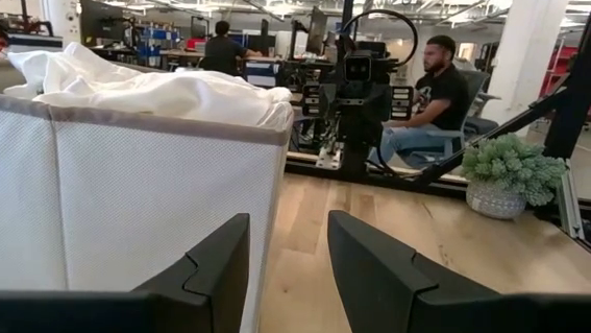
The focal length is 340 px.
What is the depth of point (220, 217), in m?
0.239
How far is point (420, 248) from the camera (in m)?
0.525
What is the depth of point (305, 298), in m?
0.387
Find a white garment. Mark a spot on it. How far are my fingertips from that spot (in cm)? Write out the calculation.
Where the fingertips would meet: at (290, 226), depth: about 11.0 cm
White garment: at (226, 106), depth: about 30.0 cm
Forward = object depth - fingertip depth = 30.0 - 11.0 = 19.0 cm
Right of the fingertips: about -3.9 cm
Down from the fingertips: about -7.2 cm
Straight-line distance = sqrt(forward^2 + right^2 + down^2) = sqrt(19.0^2 + (-3.9)^2 + (-7.2)^2) = 20.7 cm
